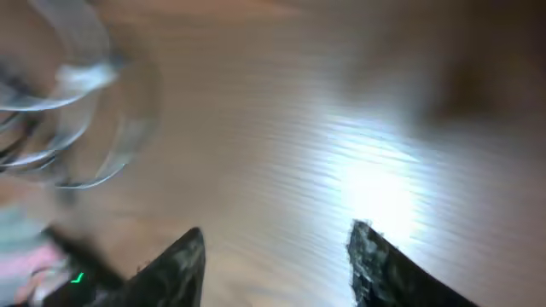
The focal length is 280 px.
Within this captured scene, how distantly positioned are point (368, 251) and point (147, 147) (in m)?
0.223

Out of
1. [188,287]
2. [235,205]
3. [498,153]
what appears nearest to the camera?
[188,287]

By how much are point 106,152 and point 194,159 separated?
0.157 metres

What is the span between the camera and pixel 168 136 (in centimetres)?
22.1

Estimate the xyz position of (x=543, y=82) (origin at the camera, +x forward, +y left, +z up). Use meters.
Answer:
(0.086, -0.085, 0.022)

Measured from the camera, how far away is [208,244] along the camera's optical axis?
0.837 feet

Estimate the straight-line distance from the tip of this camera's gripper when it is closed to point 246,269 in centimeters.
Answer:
15.6

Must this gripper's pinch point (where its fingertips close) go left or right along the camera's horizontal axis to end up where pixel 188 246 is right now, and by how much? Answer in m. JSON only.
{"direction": "left", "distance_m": 0.023}

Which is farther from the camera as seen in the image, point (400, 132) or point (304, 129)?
point (304, 129)

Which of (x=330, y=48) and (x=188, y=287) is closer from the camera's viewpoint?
(x=188, y=287)

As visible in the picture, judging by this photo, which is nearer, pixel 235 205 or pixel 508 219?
pixel 508 219

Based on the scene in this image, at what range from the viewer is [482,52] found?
9.1 cm

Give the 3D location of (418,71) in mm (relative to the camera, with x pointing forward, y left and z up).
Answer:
(104, -56, 31)

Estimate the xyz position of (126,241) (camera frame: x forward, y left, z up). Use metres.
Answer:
(0.398, 0.208, -0.130)

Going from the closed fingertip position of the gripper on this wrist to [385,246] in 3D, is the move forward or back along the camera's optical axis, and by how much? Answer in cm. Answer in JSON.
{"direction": "back", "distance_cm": 2.0}

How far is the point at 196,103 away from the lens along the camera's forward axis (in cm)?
18.5

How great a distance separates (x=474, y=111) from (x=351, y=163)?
0.054 metres

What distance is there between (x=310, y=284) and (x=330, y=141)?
0.111m

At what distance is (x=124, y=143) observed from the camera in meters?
0.273

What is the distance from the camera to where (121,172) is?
0.307 meters

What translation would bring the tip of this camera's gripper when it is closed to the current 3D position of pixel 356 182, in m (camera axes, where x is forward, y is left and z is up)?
(0.044, -0.043, 0.019)

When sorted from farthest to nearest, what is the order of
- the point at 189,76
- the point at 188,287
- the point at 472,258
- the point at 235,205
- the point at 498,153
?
the point at 235,205, the point at 189,76, the point at 472,258, the point at 498,153, the point at 188,287

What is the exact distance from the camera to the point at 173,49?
0.177 meters

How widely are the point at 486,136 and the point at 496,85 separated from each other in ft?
0.061

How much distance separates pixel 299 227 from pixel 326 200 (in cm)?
3.3

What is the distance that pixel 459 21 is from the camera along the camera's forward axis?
9.1cm

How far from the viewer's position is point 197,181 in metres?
0.223
